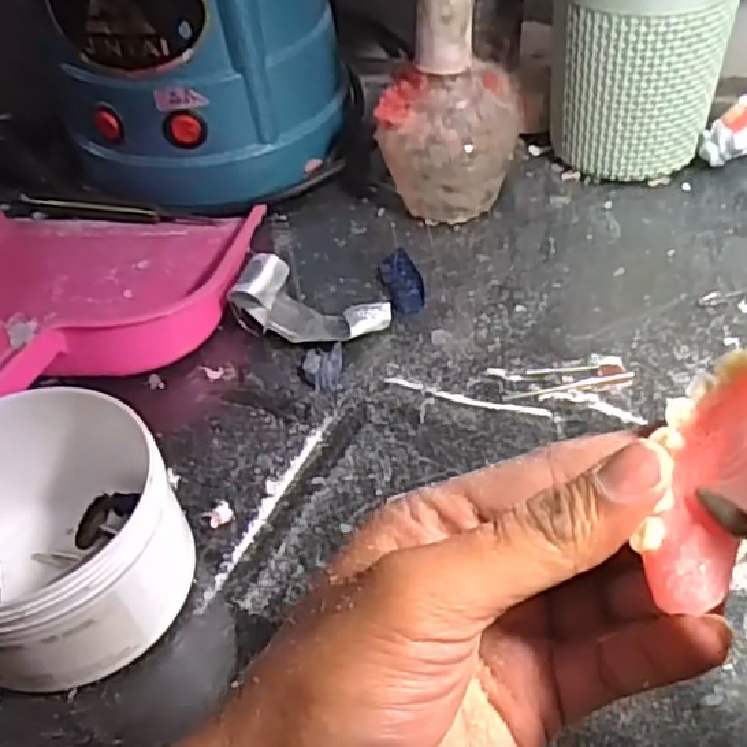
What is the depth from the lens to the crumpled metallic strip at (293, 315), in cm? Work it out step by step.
Opposite edges: (243, 268), (386, 329)
Physical size across the line of sight ~ 7.5 cm
Size in pixels = sqrt((386 - 243)**2 + (329 - 268)**2) = 155 px
Focal length ~ 820 px
Depth = focal length * physical size / size in pixels = 820 * 7.5 / 155 = 39.7 cm
